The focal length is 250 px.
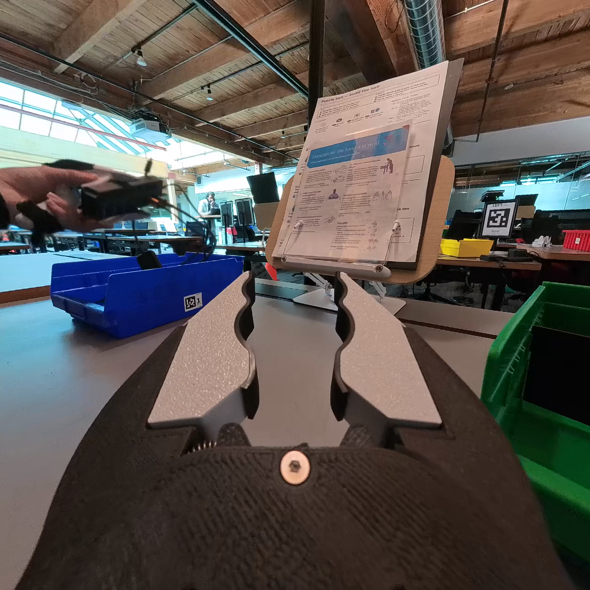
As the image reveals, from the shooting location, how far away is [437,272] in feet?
5.171

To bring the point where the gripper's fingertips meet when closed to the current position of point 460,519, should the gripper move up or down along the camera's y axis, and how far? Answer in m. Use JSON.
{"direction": "down", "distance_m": 0.054}

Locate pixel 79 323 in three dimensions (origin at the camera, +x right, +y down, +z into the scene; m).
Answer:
(-0.391, 0.051, 0.448)

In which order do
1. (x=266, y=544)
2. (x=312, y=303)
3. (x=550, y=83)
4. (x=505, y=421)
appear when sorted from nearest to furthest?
(x=266, y=544) → (x=505, y=421) → (x=312, y=303) → (x=550, y=83)

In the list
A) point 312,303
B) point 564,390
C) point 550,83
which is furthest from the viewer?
point 550,83

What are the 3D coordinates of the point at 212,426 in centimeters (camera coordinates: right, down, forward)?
(-2.1, 3.4, 6.4)

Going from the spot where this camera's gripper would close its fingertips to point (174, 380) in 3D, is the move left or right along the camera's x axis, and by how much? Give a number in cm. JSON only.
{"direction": "left", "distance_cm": 3.5}

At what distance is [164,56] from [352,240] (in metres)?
5.440

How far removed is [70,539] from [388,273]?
1.359ft

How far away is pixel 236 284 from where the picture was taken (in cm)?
11.7

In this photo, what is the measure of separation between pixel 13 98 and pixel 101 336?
22.302 feet

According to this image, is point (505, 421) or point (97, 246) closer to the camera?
point (505, 421)

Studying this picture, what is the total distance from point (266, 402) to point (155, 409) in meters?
0.197

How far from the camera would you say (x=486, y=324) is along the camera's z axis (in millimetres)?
444

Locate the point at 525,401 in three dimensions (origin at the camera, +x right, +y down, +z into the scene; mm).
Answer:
(221, 102, 237)

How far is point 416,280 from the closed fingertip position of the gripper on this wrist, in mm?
302

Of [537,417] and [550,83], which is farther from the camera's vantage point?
[550,83]

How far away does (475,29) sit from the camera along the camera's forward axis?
3010 mm

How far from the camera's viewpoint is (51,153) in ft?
16.221

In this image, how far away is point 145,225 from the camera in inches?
179.99

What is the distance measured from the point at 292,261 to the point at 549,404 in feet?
1.277

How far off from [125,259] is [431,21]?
131.78 inches

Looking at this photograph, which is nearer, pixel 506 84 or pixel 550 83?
pixel 506 84

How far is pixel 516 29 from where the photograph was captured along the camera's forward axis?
111.94 inches

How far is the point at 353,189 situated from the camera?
0.484 meters

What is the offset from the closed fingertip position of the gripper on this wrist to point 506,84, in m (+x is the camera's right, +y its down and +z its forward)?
(3.385, -3.355, 3.801)

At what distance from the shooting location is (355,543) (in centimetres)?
4.1
